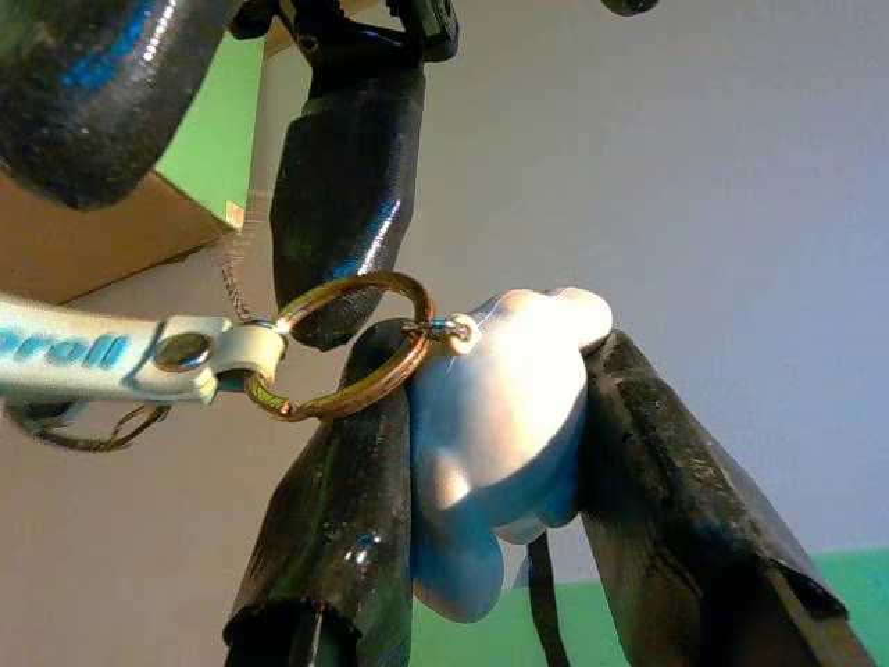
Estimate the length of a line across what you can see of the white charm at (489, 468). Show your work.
Physical size ≈ 4.8 cm
Edge pixels: (461, 622), (522, 291)
Size in pixels = √((522 - 461)² + (622 - 291)²) = 337 px
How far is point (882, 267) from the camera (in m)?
0.394
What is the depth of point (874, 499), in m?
0.346
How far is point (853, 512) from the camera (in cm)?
34.7
